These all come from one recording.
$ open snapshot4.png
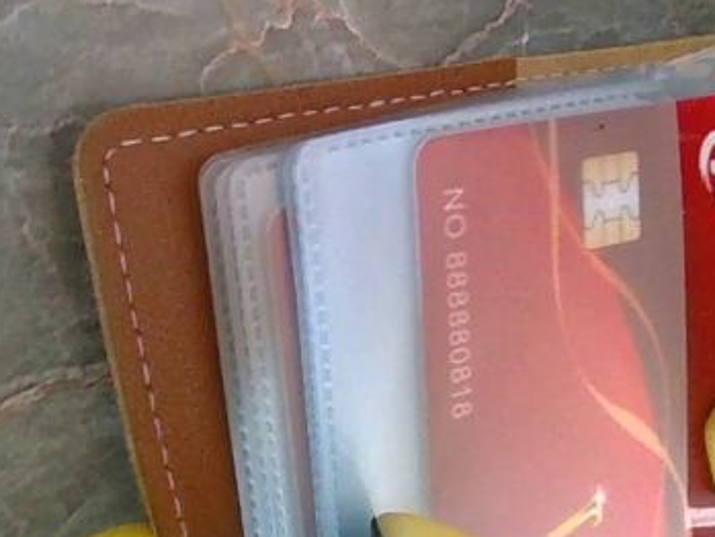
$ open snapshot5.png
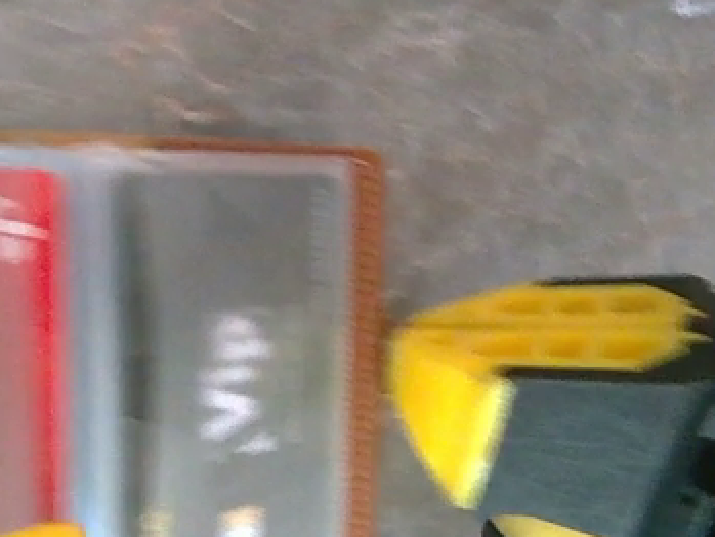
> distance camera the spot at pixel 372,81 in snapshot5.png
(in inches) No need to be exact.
8
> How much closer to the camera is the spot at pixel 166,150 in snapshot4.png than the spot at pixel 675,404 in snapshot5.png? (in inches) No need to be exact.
3
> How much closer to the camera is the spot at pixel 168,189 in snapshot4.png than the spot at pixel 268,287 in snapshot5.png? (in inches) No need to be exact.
3
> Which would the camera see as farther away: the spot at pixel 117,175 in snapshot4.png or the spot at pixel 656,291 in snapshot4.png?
spot at pixel 656,291 in snapshot4.png
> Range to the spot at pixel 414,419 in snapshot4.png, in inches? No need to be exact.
4
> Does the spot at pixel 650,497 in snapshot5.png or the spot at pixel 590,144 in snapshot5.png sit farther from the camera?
spot at pixel 590,144 in snapshot5.png
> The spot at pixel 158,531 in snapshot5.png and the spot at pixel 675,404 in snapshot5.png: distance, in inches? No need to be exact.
4
